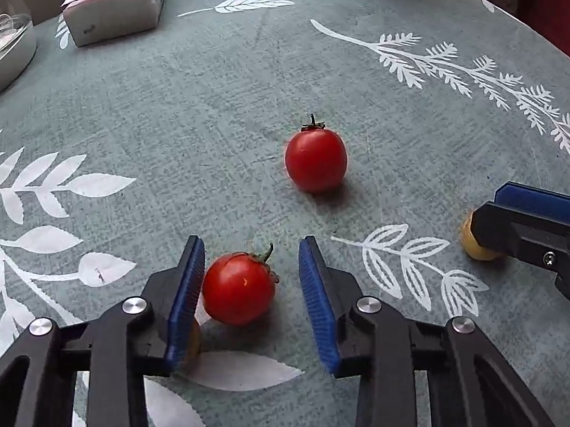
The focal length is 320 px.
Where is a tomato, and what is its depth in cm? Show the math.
Pixel: (314, 157)
Opposite edges: (291, 138), (342, 181)
Apparent size = sqrt((342 - 291)^2 + (181 - 138)^2) = 67 px
Real size ≈ 3.0 cm
Depth = focal length * real size / apparent size = 320 * 3.0 / 67 = 14.3 cm
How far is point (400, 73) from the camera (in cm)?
20.2
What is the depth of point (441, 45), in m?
0.228
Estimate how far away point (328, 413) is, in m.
0.087
